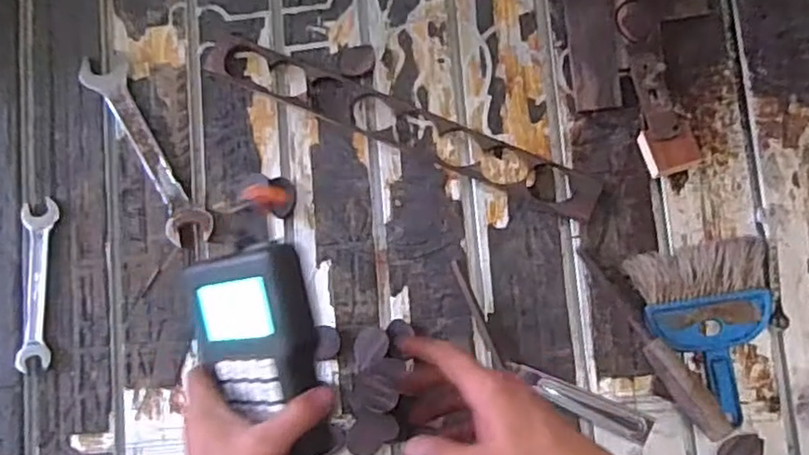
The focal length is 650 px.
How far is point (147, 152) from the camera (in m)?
0.73
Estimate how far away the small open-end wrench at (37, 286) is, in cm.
72.9
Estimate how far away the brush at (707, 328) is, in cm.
66.6
